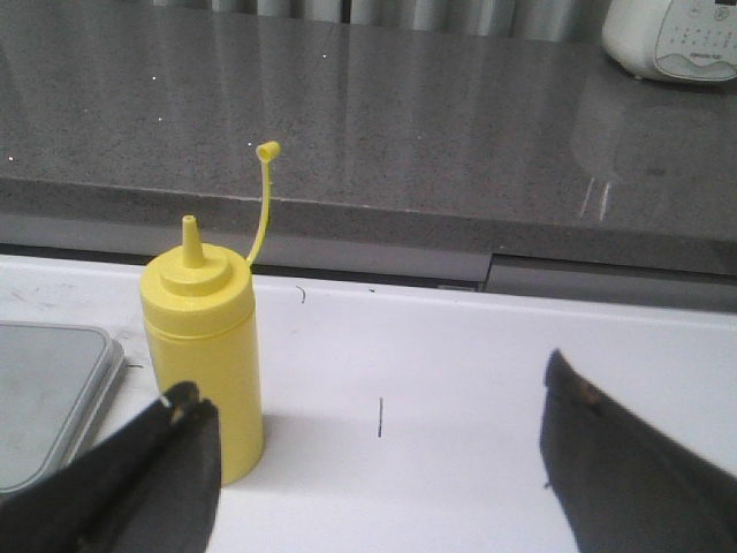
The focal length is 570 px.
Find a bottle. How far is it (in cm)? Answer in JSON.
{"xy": [198, 298], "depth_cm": 30.3}
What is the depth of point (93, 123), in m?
0.625
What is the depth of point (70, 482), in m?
0.077
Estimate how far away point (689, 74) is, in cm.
82.2
